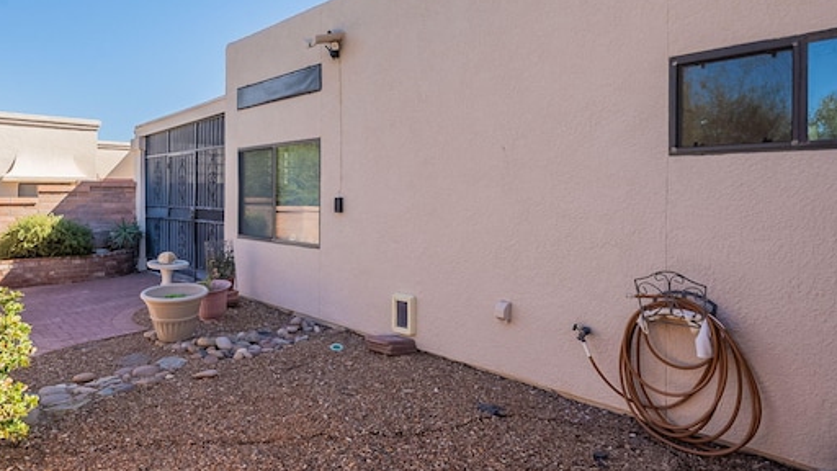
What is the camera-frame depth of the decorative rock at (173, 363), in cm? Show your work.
Edges: (155, 363), (187, 361)
True span across the line of sight ≈ 31.2 cm
Span in the image = √((187 − 155)² + (363 − 361)²) = 32 px
Focal length ≈ 480 px
Distance = focal length × true span / span in the image = 480 × 31.2 / 32 = 468.0 cm
